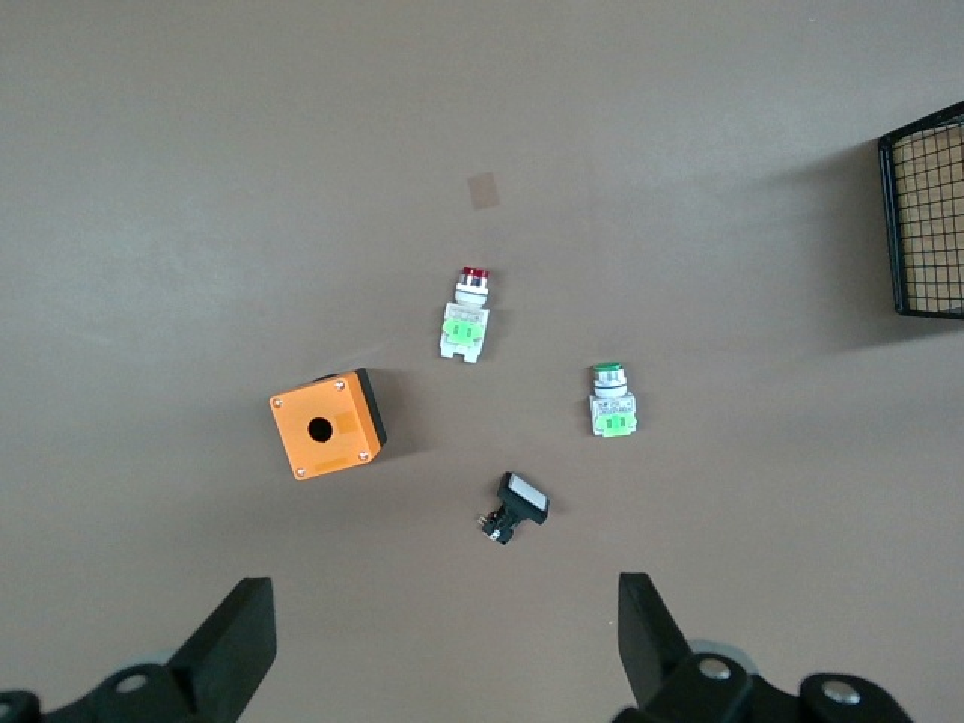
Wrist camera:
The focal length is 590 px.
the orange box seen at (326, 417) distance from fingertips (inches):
13.9
